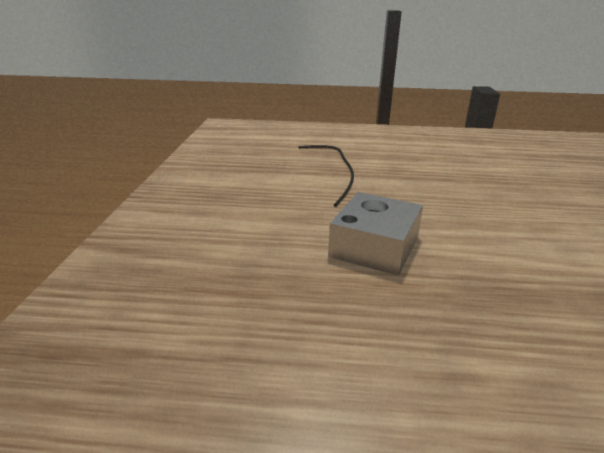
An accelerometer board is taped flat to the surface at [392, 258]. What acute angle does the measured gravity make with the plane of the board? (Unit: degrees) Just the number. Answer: 0
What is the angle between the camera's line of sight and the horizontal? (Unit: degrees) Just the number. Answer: 29
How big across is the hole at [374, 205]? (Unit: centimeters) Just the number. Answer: 3.4
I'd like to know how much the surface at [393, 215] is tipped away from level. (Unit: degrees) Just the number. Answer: 0
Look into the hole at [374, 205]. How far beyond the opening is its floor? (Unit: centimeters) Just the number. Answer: 1.4
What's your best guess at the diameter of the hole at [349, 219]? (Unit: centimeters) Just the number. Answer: 2.0
